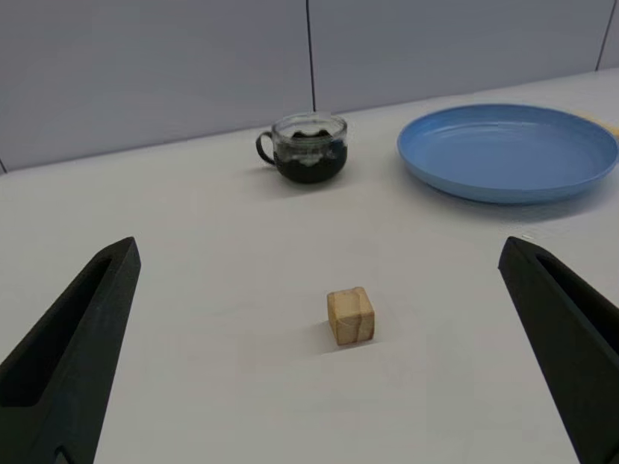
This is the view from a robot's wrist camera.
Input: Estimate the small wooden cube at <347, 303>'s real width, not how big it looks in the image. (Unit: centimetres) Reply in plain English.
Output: The true width of the small wooden cube at <347, 303> is 2.9 centimetres.
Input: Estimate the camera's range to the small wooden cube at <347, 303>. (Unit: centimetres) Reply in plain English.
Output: The distance from the camera to the small wooden cube at <347, 303> is 30.8 centimetres.
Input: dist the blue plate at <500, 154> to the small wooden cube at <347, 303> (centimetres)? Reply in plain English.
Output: The estimated distance from the small wooden cube at <347, 303> to the blue plate at <500, 154> is 29.3 centimetres.
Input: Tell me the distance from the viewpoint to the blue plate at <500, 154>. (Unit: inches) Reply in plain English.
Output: From the lens, the blue plate at <500, 154> is about 19.3 inches away.
